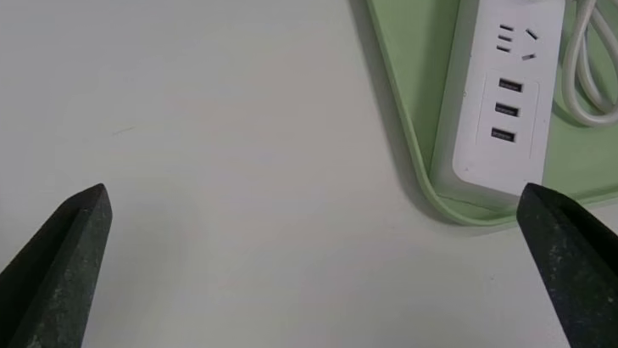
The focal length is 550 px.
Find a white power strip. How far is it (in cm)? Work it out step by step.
Pixel: (507, 36)
Endpoints: (452, 48), (557, 65)
Span in the image = √((557 − 452)² + (65 − 48)²) = 106 px
True span ≈ 5.5 cm
Distance from the camera = focal length × true span / span in the image = 550 × 5.5 / 106 = 28.5 cm
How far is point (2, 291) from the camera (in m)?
0.089
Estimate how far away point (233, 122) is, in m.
0.301
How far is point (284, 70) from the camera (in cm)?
31.0
